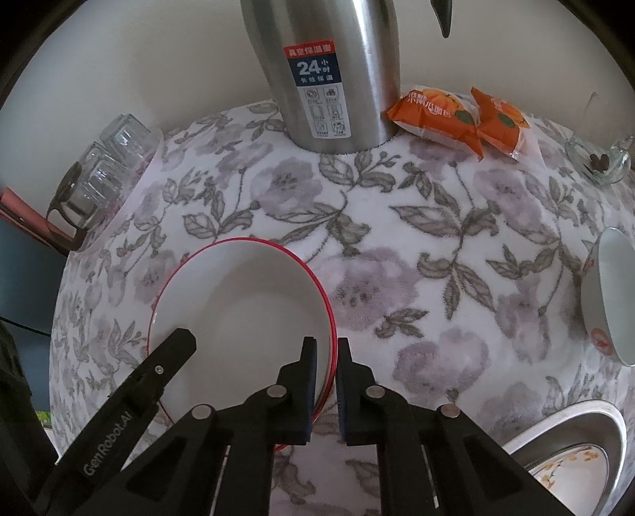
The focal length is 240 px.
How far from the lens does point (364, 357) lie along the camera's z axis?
152mm

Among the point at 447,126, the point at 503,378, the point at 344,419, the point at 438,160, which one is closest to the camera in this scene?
the point at 344,419

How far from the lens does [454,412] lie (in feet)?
0.200

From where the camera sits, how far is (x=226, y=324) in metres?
0.168

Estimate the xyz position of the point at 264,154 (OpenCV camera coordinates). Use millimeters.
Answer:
(-62, -136, 234)

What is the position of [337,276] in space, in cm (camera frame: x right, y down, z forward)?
(1.1, -0.2, 17.3)

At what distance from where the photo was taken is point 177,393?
11.5 centimetres

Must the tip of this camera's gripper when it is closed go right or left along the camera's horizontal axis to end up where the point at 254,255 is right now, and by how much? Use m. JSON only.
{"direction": "left", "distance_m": 0.039}

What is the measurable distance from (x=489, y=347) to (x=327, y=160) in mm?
210

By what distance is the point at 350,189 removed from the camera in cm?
19.6

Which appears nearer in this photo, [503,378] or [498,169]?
[503,378]

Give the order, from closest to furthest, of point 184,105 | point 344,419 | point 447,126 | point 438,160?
point 344,419
point 447,126
point 438,160
point 184,105

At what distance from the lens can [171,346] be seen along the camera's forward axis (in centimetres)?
11.9

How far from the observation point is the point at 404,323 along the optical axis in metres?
0.154

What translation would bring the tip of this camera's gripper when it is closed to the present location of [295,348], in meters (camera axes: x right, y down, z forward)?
(-0.019, 0.009, 0.027)

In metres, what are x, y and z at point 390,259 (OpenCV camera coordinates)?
(0.049, -0.014, 0.169)

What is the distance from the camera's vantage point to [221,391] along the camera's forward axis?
5.66 inches

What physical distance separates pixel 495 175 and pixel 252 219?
233 mm

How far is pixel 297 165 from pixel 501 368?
9.68 inches

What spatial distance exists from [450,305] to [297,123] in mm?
201

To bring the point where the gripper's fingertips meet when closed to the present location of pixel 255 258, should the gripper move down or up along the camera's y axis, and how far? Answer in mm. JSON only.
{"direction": "up", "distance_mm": 48}

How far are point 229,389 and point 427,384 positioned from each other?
0.133m

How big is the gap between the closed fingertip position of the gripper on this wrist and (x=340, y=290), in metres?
0.051

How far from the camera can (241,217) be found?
210 millimetres

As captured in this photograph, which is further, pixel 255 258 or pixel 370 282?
pixel 370 282

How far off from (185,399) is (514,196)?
11.92 inches
